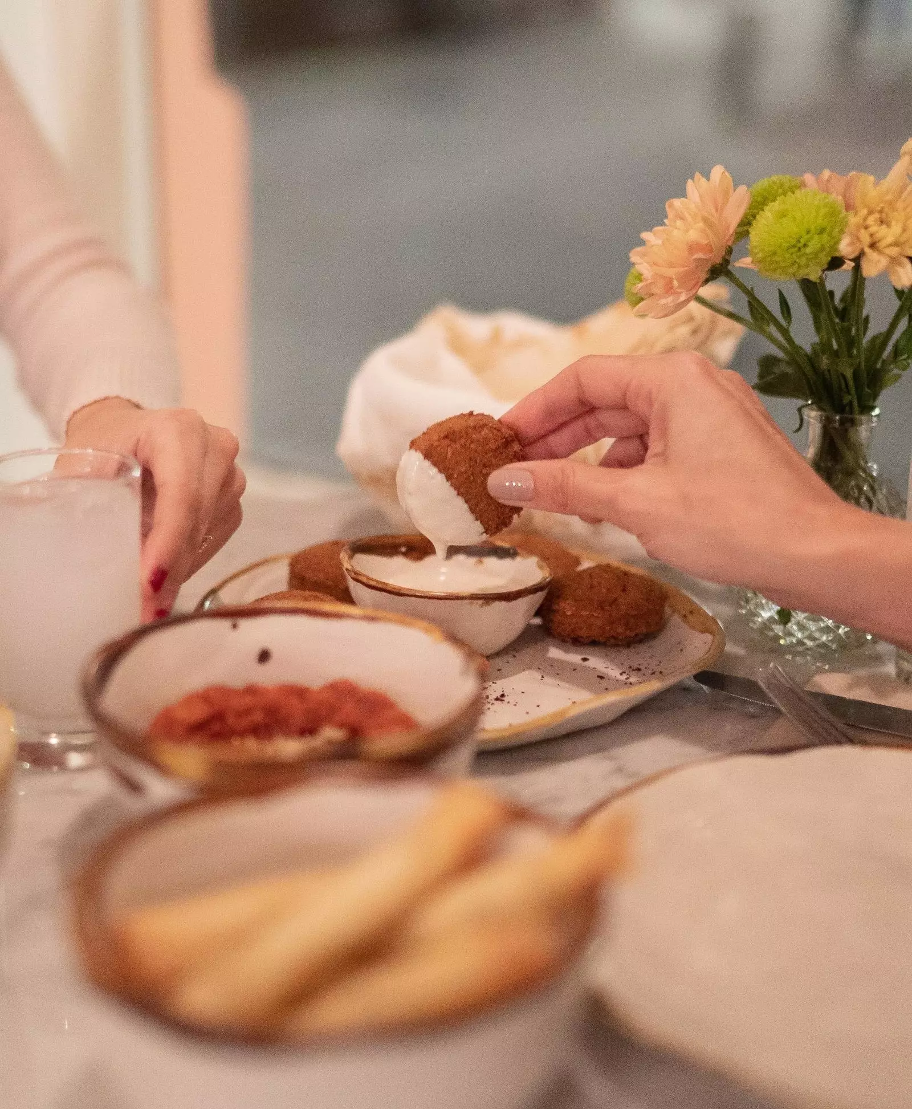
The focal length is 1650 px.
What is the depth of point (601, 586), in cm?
78.3
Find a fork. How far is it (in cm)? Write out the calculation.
Position in the image: (802, 707)
Edge pixels: (760, 670), (856, 742)
Apparent size = √((856 − 760)² + (742 − 670)²) = 120 px
True size ≈ 5.1 cm
Distance = focal length × true size / apparent size = 1650 × 5.1 / 120 = 70.1 cm
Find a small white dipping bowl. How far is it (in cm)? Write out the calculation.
Position in the image: (276, 661)
Edge pixels: (86, 705), (485, 671)
Apparent size = √((485 − 86)² + (705 − 671)²) = 400 px
True size ≈ 14.1 cm
Distance = focal length × true size / apparent size = 1650 × 14.1 / 400 = 58.2 cm
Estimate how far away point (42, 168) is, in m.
1.030
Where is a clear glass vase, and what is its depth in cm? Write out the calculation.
Position in the image: (852, 487)
Edge pixels: (794, 649), (859, 416)
Apparent size = √((859 − 794)² + (649 − 416)²) = 242 px
True size ≈ 11.6 cm
Distance = focal length × true size / apparent size = 1650 × 11.6 / 242 = 79.1 cm
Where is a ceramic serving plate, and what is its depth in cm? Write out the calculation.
Position in the image: (550, 665)
Edge pixels: (199, 604), (709, 665)
Apparent size = √((709 − 199)² + (665 − 604)²) = 514 px
True size ≈ 23.6 cm
Distance = focal length × true size / apparent size = 1650 × 23.6 / 514 = 75.8 cm
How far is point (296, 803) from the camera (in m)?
0.484
